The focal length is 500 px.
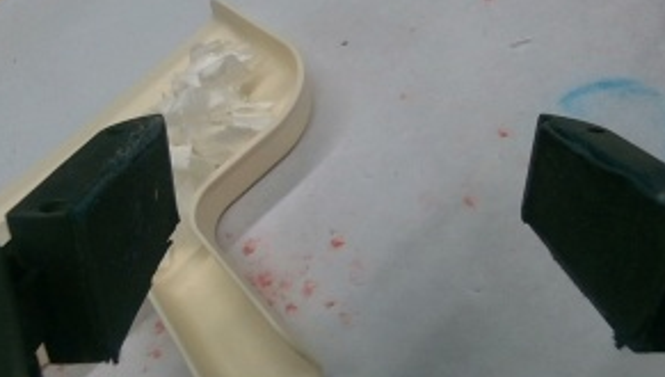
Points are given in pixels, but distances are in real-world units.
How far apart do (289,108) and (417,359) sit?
9.9cm

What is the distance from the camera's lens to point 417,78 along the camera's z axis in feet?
0.649

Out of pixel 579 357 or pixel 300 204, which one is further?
pixel 300 204

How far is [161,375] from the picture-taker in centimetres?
16.1

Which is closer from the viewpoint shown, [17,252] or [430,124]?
[17,252]

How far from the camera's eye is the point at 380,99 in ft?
0.648

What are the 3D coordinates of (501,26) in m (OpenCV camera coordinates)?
(0.068, -0.066, 0.200)

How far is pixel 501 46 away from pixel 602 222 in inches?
4.94

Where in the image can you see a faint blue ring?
(641, 119)

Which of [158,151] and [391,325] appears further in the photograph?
[391,325]

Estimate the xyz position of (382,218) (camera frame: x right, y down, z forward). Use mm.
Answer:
(17, 10, 170)

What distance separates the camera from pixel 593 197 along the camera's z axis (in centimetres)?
8.9

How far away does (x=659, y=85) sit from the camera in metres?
0.167

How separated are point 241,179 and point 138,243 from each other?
0.315 feet

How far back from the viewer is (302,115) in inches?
7.69

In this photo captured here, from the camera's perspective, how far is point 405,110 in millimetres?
191

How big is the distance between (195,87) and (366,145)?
0.074m

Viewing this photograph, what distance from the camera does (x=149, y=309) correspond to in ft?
0.576
